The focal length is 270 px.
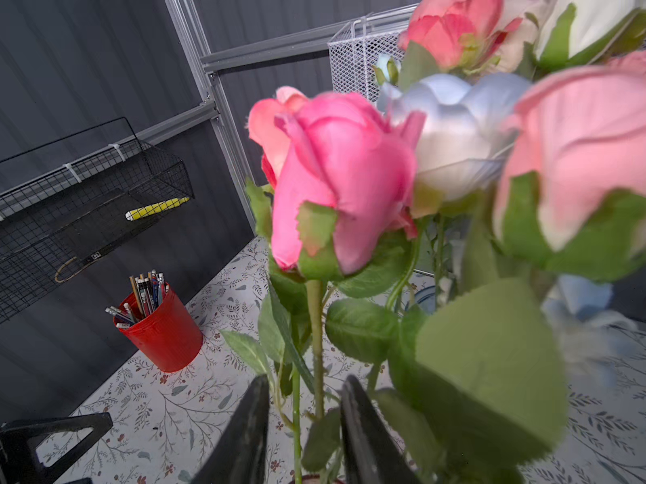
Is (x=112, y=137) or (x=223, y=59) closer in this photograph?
(x=112, y=137)

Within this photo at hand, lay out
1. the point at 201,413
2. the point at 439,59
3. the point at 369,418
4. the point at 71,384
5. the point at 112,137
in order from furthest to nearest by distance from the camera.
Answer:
1. the point at 71,384
2. the point at 112,137
3. the point at 201,413
4. the point at 439,59
5. the point at 369,418

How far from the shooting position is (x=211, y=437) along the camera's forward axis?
457mm

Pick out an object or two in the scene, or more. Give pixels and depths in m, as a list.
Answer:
- deep pink rose (343,180): 0.081 m

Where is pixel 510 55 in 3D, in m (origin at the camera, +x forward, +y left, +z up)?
(0.231, -0.153, 0.145)

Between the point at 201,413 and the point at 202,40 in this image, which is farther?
the point at 202,40

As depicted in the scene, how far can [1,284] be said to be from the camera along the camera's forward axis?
1.393 feet

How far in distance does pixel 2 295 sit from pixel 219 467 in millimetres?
645

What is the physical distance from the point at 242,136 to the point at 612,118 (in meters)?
0.78

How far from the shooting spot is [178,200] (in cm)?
53.0

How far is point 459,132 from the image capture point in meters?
0.10

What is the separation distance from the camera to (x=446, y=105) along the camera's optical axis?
107 millimetres

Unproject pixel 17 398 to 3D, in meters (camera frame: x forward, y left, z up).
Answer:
(0.494, 0.595, -0.286)

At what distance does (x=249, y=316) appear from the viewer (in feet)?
2.08

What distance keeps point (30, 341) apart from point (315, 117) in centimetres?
73.2

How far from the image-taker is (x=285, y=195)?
3.46 inches

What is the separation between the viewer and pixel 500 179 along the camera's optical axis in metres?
0.11

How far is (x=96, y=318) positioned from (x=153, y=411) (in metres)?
0.24
